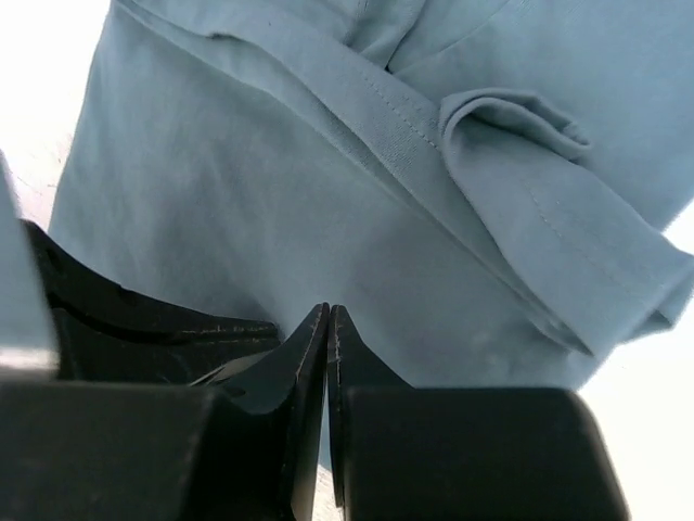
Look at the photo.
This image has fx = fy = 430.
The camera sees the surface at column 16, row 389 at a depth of 3 cm.
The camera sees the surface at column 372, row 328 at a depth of 18 cm.
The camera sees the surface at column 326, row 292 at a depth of 18 cm.
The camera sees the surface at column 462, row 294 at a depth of 16 cm.
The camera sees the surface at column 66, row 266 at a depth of 11 cm.
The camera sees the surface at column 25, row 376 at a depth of 8 cm.
